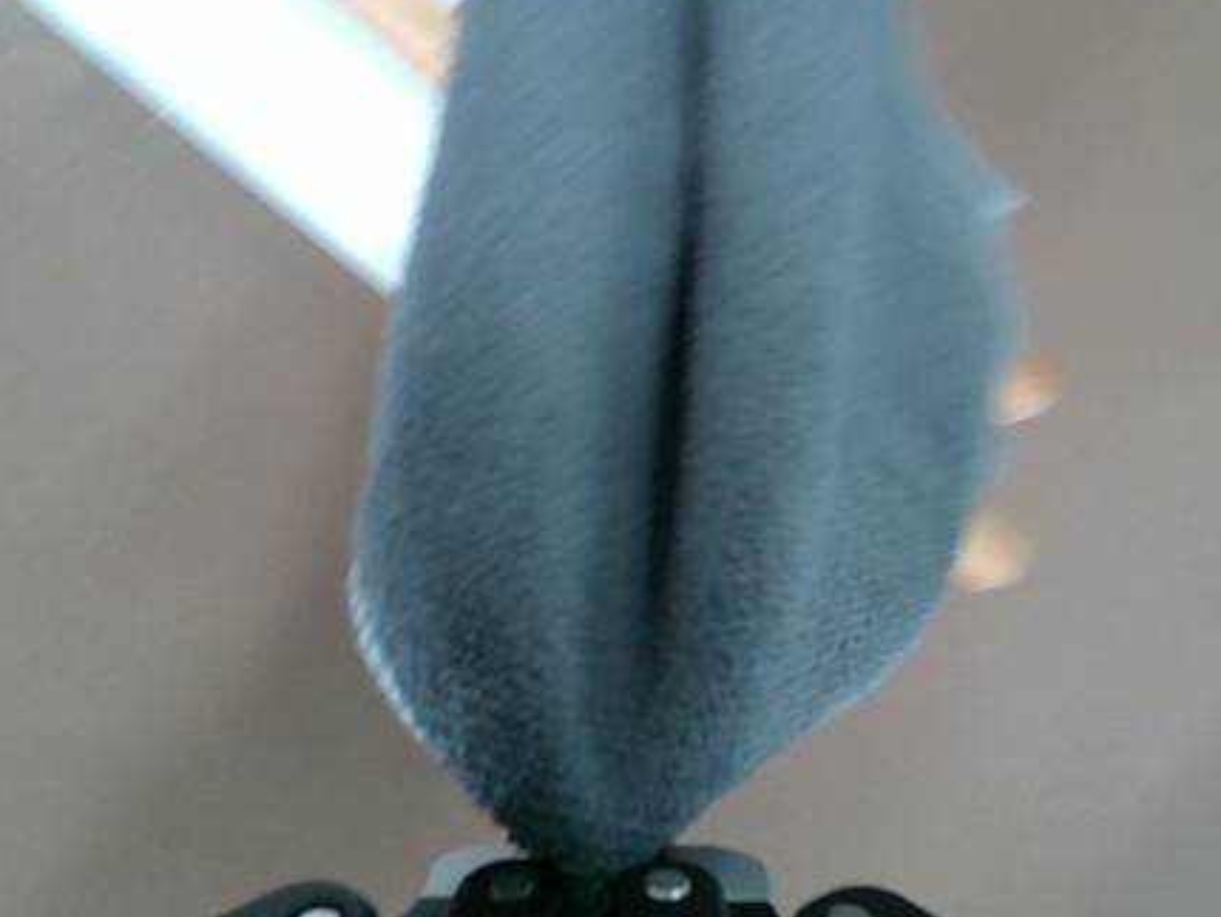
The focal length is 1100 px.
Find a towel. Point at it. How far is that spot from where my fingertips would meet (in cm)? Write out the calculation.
Where the fingertips would meet: at (615, 800), depth ≈ 16.4 cm
Towel: at (705, 327), depth ≈ 13.3 cm
Ahead = object depth - fingertip depth = 13.3 - 16.4 = -3.1 cm
Right of the fingertips ≈ 1.3 cm
Down from the fingertips ≈ -6.9 cm
Straight-line distance = sqrt(ahead^2 + right^2 + down^2) = sqrt((-3.1)^2 + 1.3^2 + (-6.9)^2) = 7.7 cm
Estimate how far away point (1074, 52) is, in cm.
36.6
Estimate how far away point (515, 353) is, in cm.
12.4
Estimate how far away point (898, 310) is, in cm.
14.3
